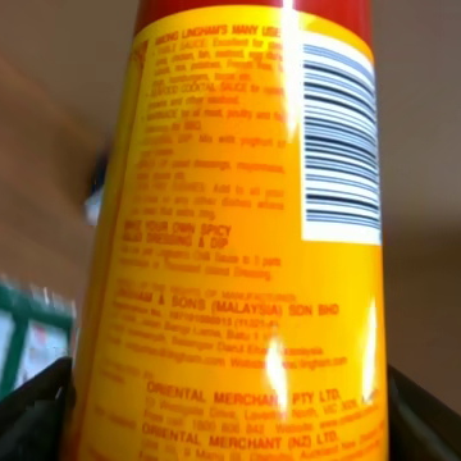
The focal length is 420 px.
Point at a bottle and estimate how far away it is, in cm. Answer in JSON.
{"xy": [245, 219], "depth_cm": 6.7}
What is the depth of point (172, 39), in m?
0.077
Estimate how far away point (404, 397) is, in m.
0.073
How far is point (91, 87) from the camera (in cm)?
62.1
